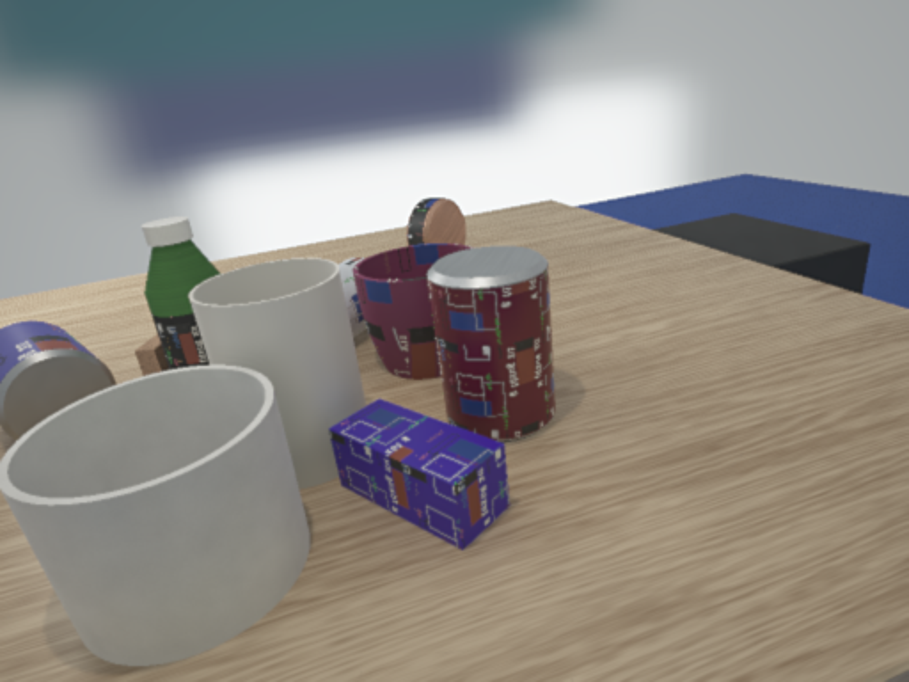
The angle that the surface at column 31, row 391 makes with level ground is 90°.
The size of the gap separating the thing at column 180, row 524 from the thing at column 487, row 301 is 4in.
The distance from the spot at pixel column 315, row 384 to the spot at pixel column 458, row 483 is 4in.
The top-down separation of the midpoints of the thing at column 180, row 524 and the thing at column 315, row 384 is 4in.
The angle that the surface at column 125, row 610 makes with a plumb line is 1°.
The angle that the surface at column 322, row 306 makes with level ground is 90°.
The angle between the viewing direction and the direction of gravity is 66°.
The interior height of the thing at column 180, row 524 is 3in.
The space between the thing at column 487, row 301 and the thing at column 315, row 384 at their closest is 2in.
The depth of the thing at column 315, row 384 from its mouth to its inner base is 5in.
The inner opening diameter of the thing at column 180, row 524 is 4in.
